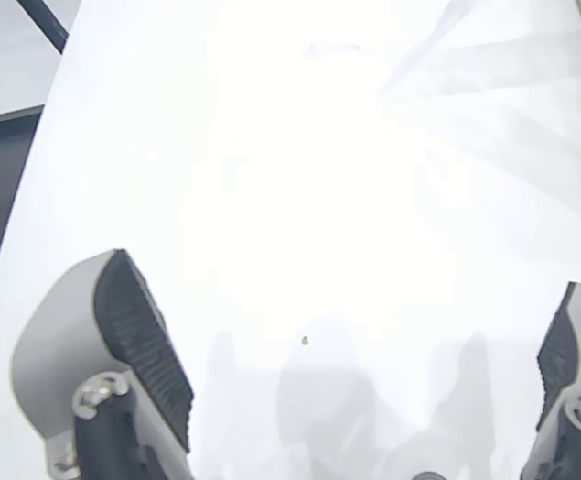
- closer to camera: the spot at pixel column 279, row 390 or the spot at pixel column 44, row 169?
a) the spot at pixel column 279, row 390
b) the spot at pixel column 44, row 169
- a
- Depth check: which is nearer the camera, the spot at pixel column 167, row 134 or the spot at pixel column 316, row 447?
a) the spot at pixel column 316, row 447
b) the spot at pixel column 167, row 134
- a
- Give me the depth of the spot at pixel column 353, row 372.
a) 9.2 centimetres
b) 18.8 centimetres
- b
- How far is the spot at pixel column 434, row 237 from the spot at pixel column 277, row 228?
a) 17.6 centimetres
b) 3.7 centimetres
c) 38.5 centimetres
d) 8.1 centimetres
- d
